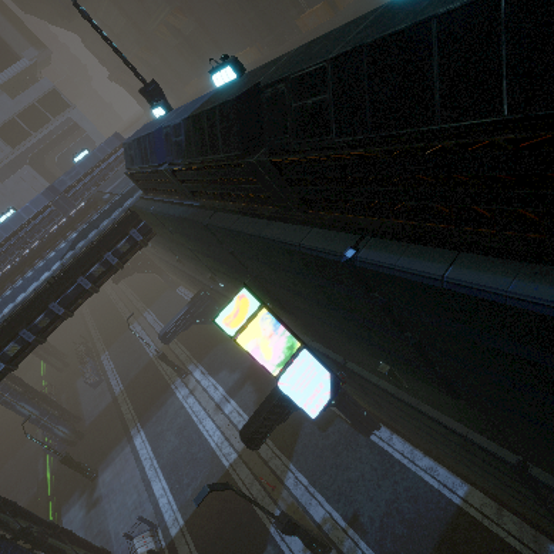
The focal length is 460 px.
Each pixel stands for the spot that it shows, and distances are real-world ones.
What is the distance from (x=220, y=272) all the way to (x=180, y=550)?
1338 cm

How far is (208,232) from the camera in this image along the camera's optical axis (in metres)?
11.7

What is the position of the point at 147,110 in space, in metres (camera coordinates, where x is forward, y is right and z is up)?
(60.09, -16.64, 22.15)

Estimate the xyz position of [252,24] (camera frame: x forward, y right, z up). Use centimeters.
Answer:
(2801, -151, 1633)

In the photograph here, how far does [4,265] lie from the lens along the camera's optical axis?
104ft

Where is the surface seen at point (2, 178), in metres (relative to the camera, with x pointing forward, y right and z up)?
(52.44, -29.12, 11.05)

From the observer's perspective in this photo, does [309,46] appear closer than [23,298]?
Yes

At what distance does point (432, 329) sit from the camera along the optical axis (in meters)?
5.77

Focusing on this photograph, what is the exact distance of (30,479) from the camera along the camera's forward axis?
3981cm

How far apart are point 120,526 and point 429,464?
17396mm

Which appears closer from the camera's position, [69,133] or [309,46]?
[309,46]

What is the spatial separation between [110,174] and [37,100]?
90.4 ft

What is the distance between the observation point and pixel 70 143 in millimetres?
54284

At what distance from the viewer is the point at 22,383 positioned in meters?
36.1

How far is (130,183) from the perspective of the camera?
945 inches

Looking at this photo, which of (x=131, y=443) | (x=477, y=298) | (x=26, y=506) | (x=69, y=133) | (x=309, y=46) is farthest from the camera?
(x=69, y=133)

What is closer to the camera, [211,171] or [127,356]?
[211,171]

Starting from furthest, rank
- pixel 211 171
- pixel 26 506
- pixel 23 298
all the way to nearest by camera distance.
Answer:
pixel 26 506, pixel 23 298, pixel 211 171

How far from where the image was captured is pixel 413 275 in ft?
16.1

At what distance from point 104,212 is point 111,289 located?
4045 centimetres

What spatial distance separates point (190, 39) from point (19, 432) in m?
39.5

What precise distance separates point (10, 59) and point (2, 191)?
14.3m

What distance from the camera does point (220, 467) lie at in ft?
79.0
